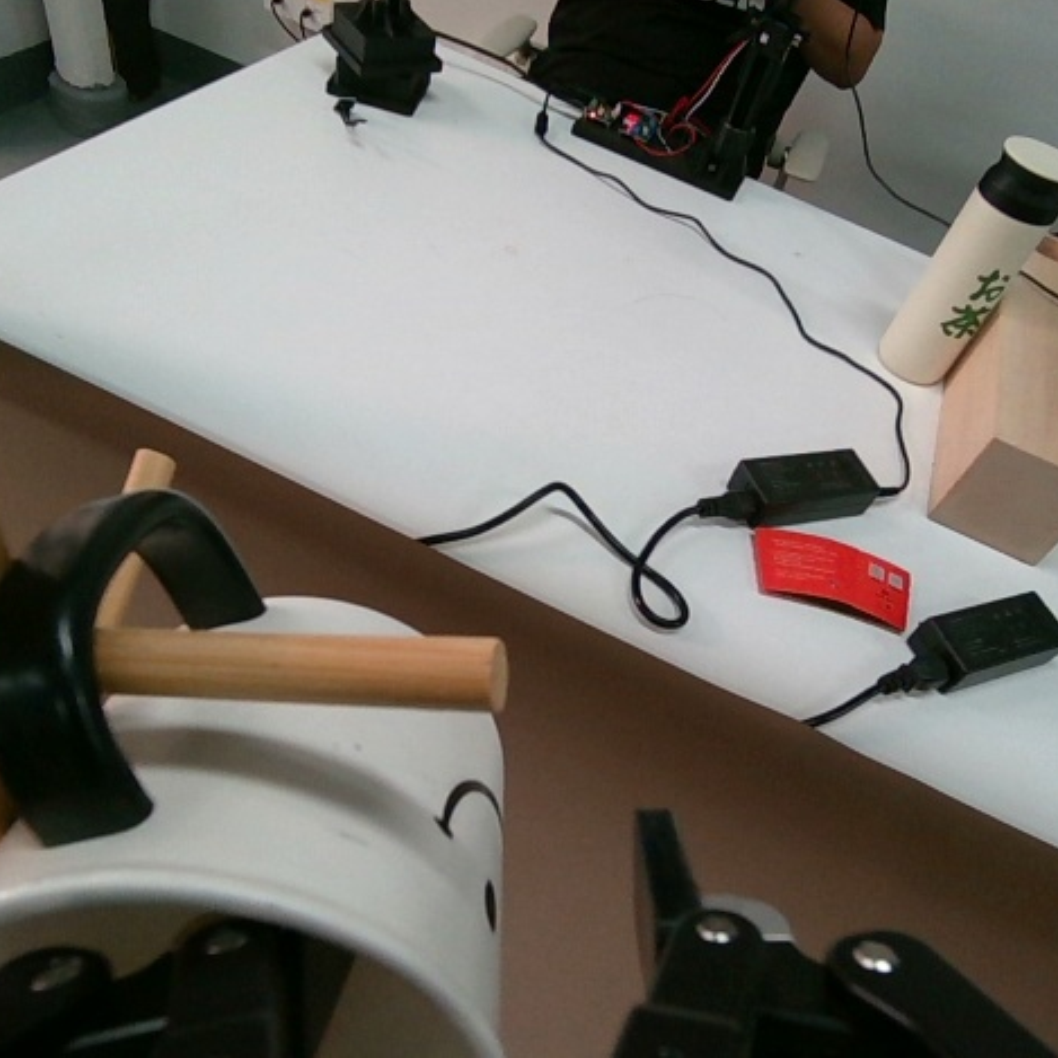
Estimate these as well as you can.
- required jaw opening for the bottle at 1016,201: 0.064 meters.
